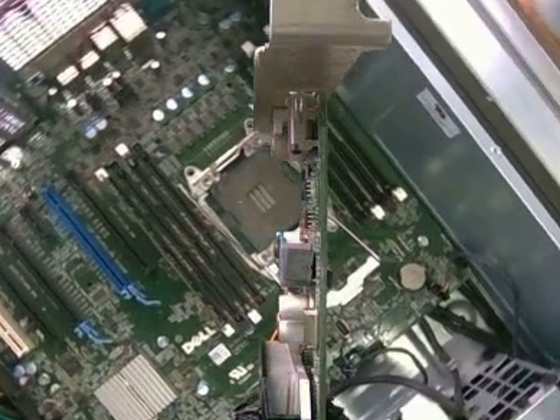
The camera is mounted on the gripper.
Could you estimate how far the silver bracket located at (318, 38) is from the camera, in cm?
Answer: 12.1
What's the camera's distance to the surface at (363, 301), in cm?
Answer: 41.4
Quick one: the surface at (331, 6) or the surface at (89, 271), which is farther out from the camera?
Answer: surface at (89, 271)
